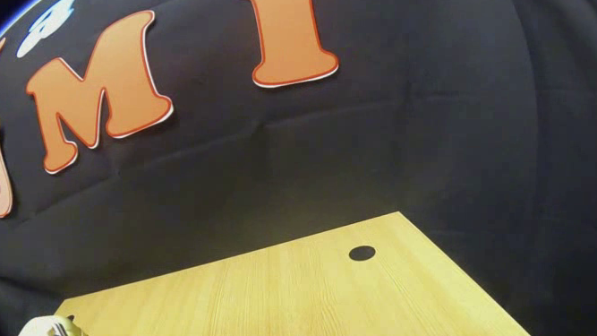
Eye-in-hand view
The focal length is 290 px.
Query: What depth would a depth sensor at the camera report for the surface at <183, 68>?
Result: Maybe 500 millimetres.
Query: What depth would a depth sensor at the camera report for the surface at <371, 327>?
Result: Maybe 331 millimetres.
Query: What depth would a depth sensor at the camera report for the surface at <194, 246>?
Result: Maybe 643 millimetres.
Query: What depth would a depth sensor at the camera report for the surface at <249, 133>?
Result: Maybe 573 millimetres.
